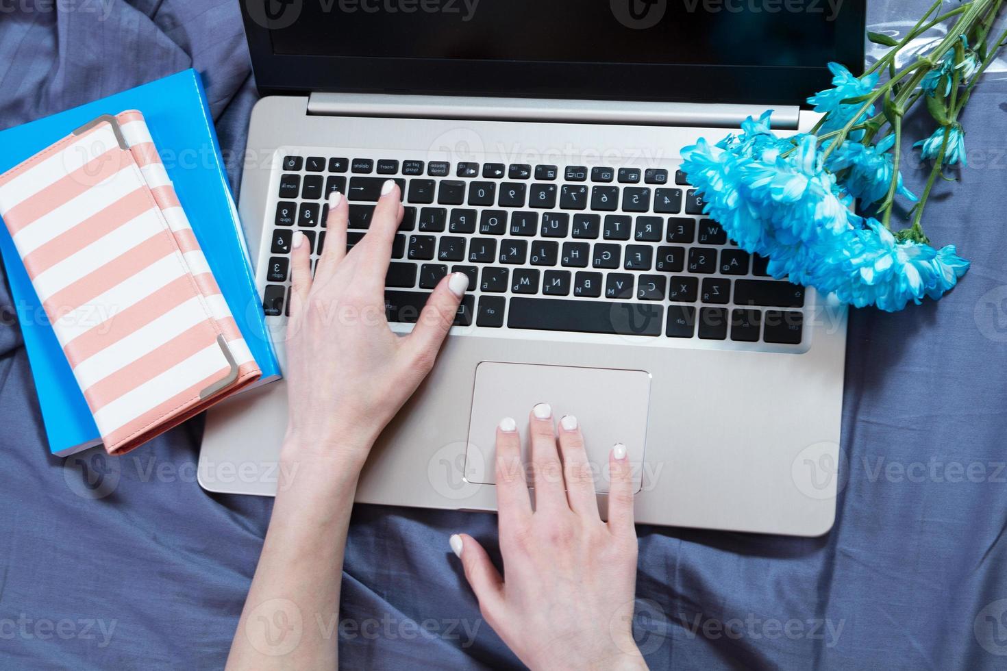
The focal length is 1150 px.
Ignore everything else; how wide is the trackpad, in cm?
10.6 centimetres.
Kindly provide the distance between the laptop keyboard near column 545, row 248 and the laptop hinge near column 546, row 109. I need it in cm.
9.3 centimetres.
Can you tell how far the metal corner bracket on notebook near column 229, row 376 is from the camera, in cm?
68.9 centimetres.
